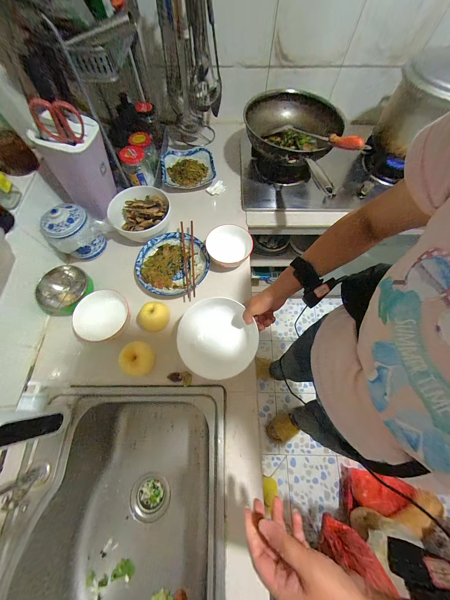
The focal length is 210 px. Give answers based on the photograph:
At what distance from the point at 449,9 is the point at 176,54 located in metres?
0.801

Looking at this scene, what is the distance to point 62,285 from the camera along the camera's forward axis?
1.746ft

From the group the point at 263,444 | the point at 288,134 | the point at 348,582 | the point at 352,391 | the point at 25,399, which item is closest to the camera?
the point at 348,582

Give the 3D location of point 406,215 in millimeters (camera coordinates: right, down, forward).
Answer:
(283, -132, 321)

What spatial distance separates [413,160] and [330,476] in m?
1.366

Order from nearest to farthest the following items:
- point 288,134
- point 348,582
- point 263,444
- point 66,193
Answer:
point 348,582 → point 66,193 → point 288,134 → point 263,444

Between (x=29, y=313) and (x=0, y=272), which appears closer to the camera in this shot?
(x=0, y=272)

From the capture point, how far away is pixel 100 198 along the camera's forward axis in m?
0.607

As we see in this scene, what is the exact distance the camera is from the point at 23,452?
1.450 ft

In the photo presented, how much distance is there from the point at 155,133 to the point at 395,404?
0.959 metres

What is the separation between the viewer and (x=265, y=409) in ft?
3.744

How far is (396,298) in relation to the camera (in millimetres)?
213

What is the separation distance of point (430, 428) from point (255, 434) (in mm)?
345

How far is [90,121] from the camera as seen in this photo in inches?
18.07

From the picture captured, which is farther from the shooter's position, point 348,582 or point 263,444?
point 263,444

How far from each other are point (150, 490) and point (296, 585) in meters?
0.536

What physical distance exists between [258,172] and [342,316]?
56.7 cm

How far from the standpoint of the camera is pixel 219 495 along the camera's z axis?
40.7 cm

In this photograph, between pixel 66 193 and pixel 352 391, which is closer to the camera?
pixel 352 391

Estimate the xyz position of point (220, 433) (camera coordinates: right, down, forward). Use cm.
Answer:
(-0.9, 29.5, 45.5)

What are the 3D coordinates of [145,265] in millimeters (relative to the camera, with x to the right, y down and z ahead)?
(-226, -98, 585)

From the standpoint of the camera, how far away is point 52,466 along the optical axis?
1.401 feet

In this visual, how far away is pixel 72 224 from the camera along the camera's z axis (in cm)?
51.1
